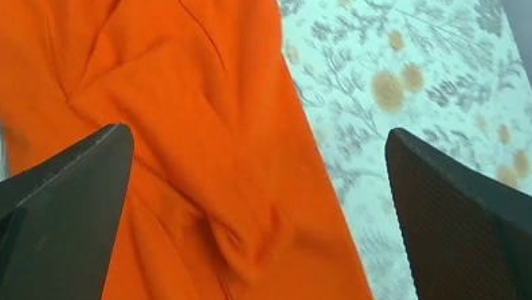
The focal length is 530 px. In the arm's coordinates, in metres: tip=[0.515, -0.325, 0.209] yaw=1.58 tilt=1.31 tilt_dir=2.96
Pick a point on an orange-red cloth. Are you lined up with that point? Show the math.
Orange-red cloth: pixel (235, 292)
Going straight down, the gripper lands at: (63, 207)
Error right in the image ≈ 0.114 m
Error up in the image ≈ -0.045 m
Image right, in the arm's axes = (cos(yaw), sin(yaw)) = (cos(1.58), sin(1.58)) = (-0.009, 1.000)
Image up, in the arm's axes = (-sin(yaw), cos(yaw)) = (-1.000, -0.009)
Move = error right * image right + error up * image up = 0.114 * (-0.009, 1.000) + (-0.045) * (-1.000, -0.009) = (0.044, 0.114) m
New position = tip + move = (0.515, -0.325) + (0.044, 0.114) = (0.559, -0.211) m
Length of the move = sqrt(0.044^2 + 0.114^2) = 0.122 m
Lined up (within 0.02 m)? 0.122 >= 0.02, so no
